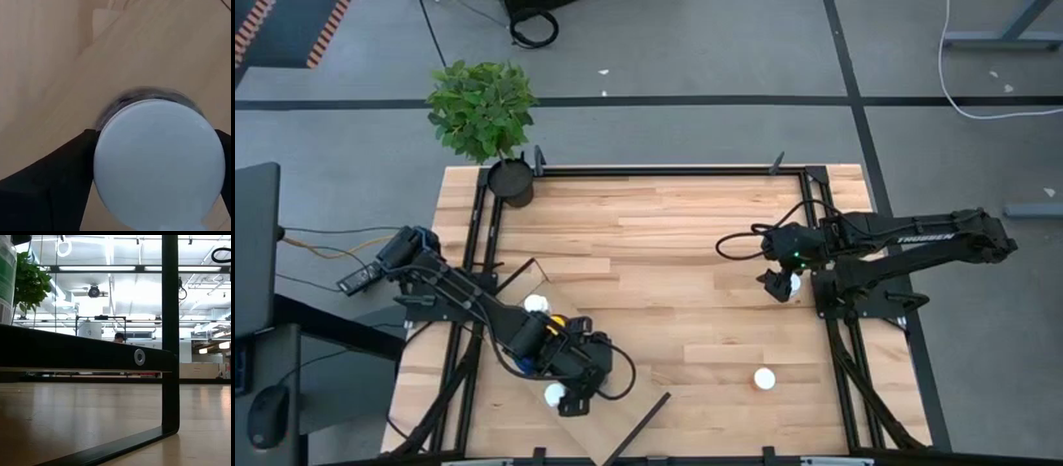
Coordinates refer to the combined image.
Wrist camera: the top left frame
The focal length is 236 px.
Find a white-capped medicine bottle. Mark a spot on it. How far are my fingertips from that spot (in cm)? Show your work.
Where the fingertips would meet: pixel (154, 143), depth ≈ 11.0 cm
White-capped medicine bottle: pixel (159, 165), depth ≈ 8.3 cm
Forward = object depth - fingertip depth = 8.3 - 11.0 = -2.7 cm
Right of the fingertips ≈ -0.1 cm
Down from the fingertips ≈ 0.3 cm
Straight-line distance = √(forward² + right² + down²) = √((-2.7)² + (-0.1)² + 0.3²) = 2.7 cm
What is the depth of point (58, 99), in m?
0.178
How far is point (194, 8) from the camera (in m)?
0.181
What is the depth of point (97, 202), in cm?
18.5
